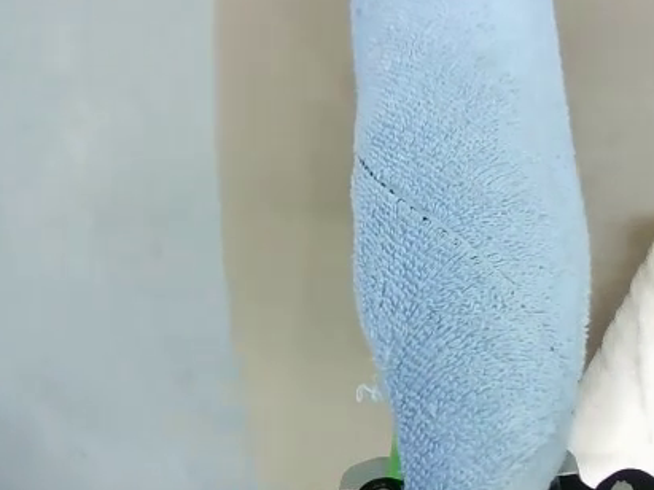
Judging by depth only, is point (624,150) nearer to the viewer than point (258,191)? Write 1 for yes and 0 for no. Answer: 1
Compared to point (602,371), how much farther from the lens is point (144,285)? Answer: Roughly 4.2ft
How far is point (198,276) away from point (624,150)? Answer: Roughly 4.3ft
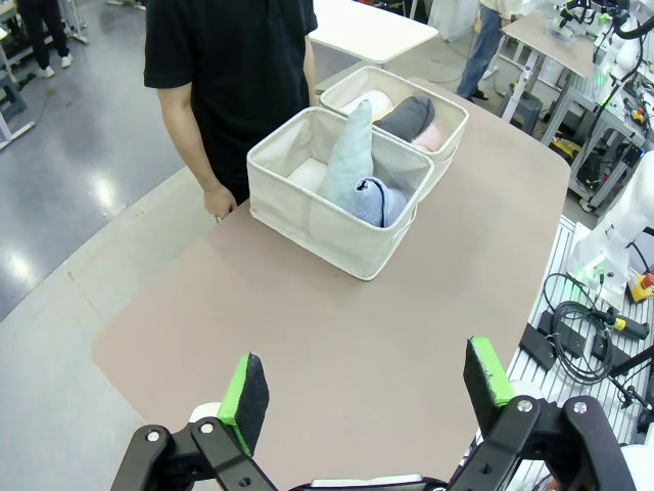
Judging by depth only, is point (276,182) nearer to the viewer than point (440,59)? Write 1 for yes and 0 for no. Answer: 1
Compared to point (388,317), how much farther from the lens is point (121,194)? Answer: Roughly 4.0ft
How far is point (121,194) away from point (440,59)? Answer: Roughly 10.2ft
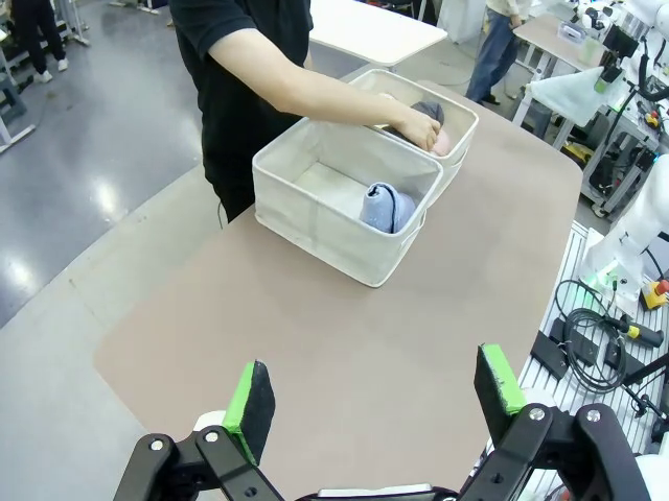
Judging by depth only, is point (5,249) nearer to the viewer than point (200,27)? Write 1 for yes and 0 for no. Answer: 0
Compared to point (308,306), how much farther from the lens is point (474,146)? Answer: Roughly 1.0ft
How far is point (474,146) away from point (66,126)? Answer: Roughly 8.9ft
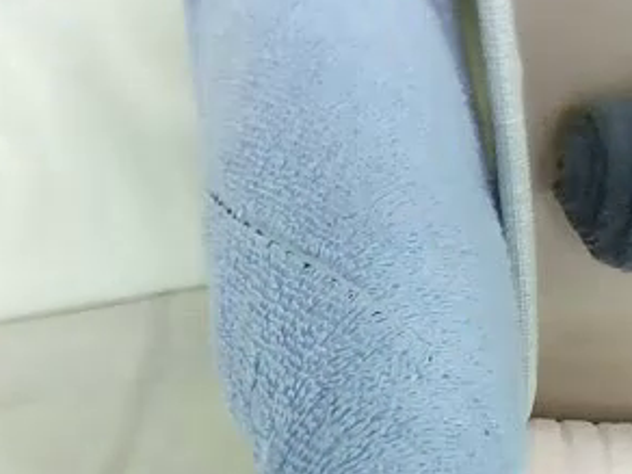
Judging by depth only, is point (55,200) nearer to the viewer than point (412,50)? Write 1 for yes and 0 for no. Answer: 0
How far is point (55,200) away from point (442,427)? Answer: Roughly 0.9ft
